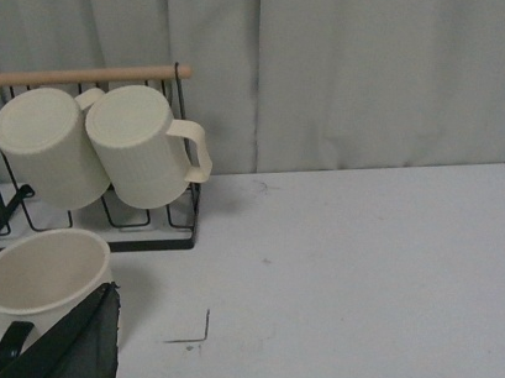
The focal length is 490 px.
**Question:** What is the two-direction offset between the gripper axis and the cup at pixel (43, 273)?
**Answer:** left 18.9 cm, down 20.7 cm

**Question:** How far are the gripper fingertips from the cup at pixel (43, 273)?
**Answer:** 36.7 cm

